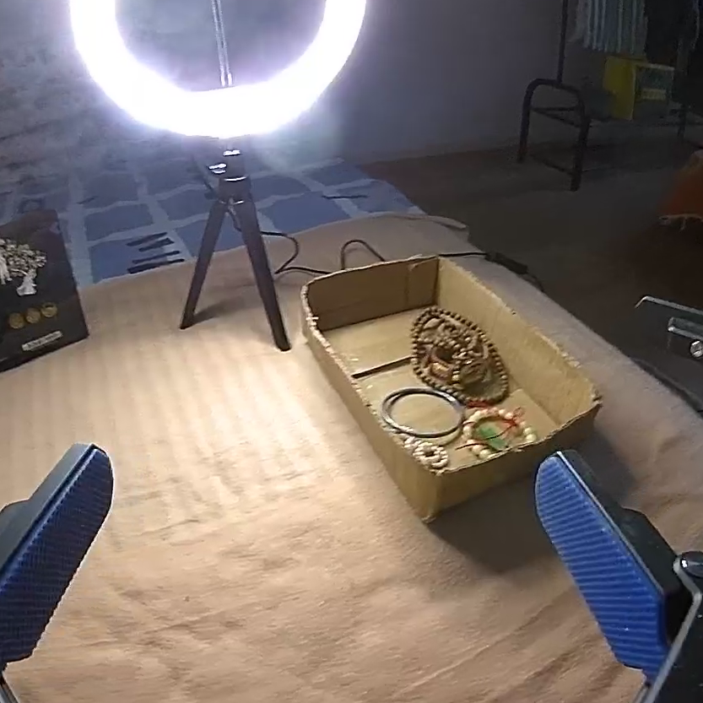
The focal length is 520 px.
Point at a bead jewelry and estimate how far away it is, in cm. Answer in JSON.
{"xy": [455, 359], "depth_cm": 45.6}
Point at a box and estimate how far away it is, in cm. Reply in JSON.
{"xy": [634, 85], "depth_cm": 174.3}
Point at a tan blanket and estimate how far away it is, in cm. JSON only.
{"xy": [258, 603], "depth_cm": 29.9}
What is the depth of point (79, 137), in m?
1.056
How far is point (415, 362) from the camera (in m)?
0.485
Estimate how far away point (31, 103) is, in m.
0.962
